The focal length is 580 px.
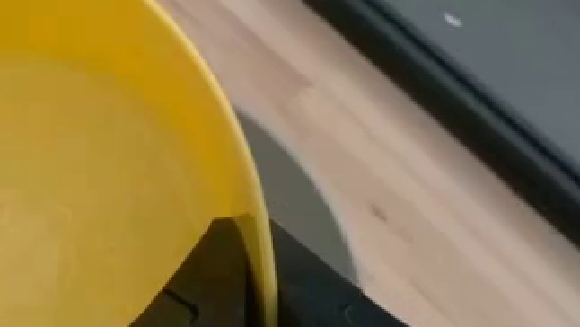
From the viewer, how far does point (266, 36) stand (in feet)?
0.974

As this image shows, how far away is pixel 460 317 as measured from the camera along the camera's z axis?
0.247 metres

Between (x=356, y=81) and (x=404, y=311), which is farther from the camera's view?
(x=356, y=81)

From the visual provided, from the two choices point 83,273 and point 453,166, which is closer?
point 83,273

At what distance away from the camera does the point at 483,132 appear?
291mm

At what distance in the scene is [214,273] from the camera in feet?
0.263

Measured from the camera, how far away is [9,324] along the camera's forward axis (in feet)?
0.419

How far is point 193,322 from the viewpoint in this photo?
66 mm

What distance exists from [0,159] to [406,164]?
19.4cm

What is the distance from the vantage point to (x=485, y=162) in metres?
0.294

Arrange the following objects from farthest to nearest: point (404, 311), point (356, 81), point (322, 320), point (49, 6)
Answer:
point (356, 81)
point (404, 311)
point (49, 6)
point (322, 320)

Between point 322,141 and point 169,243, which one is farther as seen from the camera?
point 322,141

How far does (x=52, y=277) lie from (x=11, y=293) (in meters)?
0.011

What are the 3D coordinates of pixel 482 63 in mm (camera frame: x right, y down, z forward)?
(559, -298, 1832)

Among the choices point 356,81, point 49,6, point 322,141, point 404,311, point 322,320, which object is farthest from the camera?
point 356,81

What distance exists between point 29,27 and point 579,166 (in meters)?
0.258

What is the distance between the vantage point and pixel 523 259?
0.272 metres

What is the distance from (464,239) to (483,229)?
13 mm

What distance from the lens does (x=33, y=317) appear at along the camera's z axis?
5.04 inches

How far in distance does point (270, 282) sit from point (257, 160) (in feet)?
0.574

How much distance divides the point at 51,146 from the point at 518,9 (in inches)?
83.69

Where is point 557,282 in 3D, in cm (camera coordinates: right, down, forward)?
(11.2, 5.1, 27.1)

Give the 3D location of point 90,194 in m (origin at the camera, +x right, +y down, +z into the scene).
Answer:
(-0.045, 0.007, 0.128)
